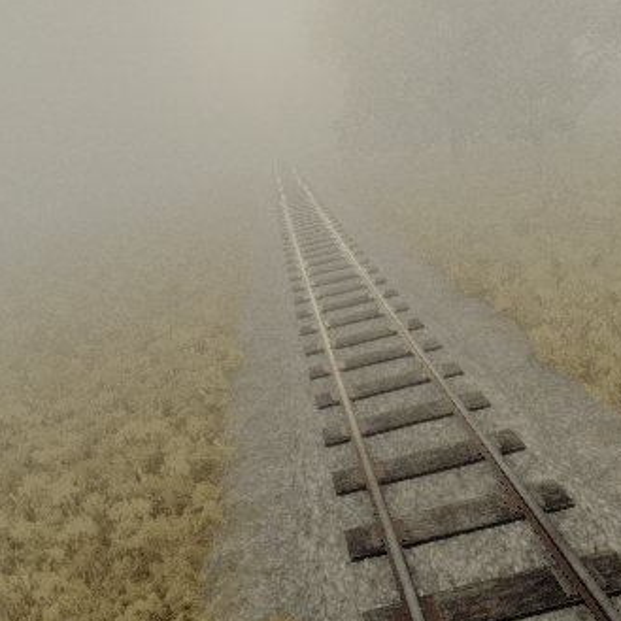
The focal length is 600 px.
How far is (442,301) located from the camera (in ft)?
46.0

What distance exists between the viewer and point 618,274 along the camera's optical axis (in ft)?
44.4

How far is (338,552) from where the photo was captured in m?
6.64

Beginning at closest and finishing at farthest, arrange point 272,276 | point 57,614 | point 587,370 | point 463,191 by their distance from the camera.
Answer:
1. point 57,614
2. point 587,370
3. point 272,276
4. point 463,191

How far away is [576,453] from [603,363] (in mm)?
2820

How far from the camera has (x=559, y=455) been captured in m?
7.43

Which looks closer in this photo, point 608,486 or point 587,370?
point 608,486

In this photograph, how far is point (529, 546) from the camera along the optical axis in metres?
6.09

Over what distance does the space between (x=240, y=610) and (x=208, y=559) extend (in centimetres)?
136

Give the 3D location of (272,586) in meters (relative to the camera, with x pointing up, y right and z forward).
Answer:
(-3.05, -0.42, 6.59)

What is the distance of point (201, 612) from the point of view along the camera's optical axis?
22.6 ft

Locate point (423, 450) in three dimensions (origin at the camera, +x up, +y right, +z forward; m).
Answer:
(-1.91, 1.54, 8.16)

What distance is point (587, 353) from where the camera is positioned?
1006 centimetres

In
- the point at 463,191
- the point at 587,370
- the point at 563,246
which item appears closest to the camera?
the point at 587,370

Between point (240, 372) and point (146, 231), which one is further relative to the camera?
point (146, 231)

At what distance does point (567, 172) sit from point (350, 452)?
21654 mm

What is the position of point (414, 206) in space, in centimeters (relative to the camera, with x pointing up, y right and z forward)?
(445, 450, 2630)

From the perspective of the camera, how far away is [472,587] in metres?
5.69

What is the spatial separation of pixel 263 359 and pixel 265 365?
0.35 meters

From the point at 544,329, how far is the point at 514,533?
4.56 m

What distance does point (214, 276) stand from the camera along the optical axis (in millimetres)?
22132

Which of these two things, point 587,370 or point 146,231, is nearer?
point 587,370
